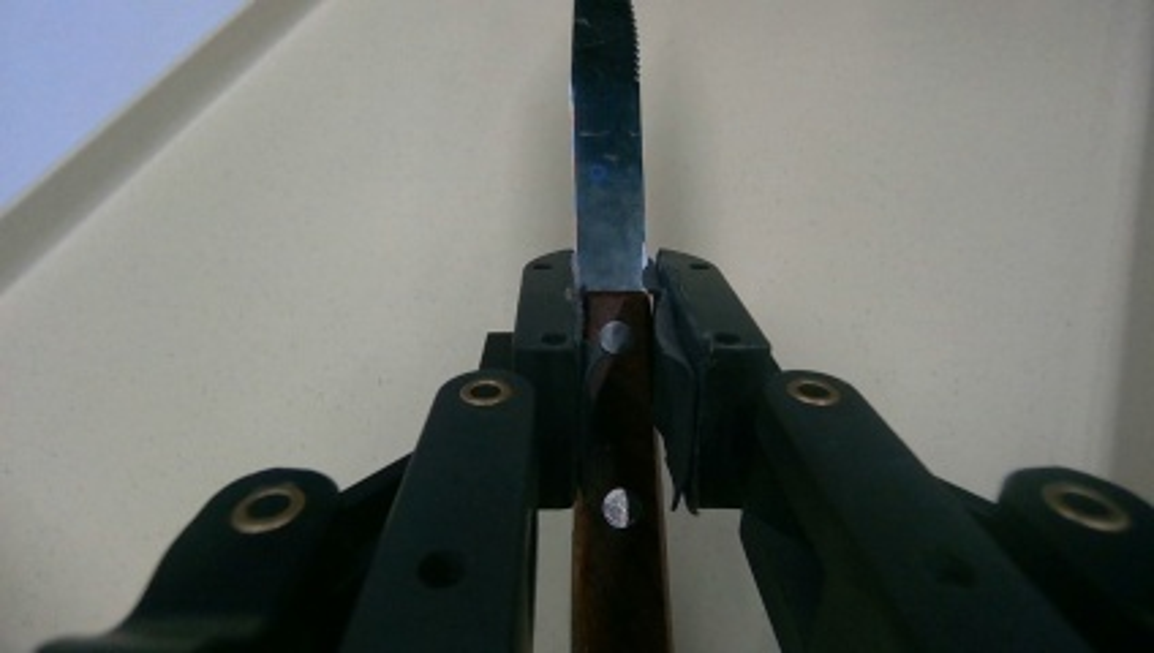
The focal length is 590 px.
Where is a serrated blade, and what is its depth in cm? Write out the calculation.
Position in the image: (608, 88)
Edge pixels: (576, 146), (641, 145)
Apparent span = √((641 − 576)² + (146 − 145)²) = 65 px
True span ≈ 1.2 cm
Depth = focal length × true span ÷ apparent span = 590 × 1.2 ÷ 65 = 10.9 cm
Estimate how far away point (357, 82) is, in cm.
18.5
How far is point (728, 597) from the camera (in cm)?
10.7
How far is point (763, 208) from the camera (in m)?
0.148
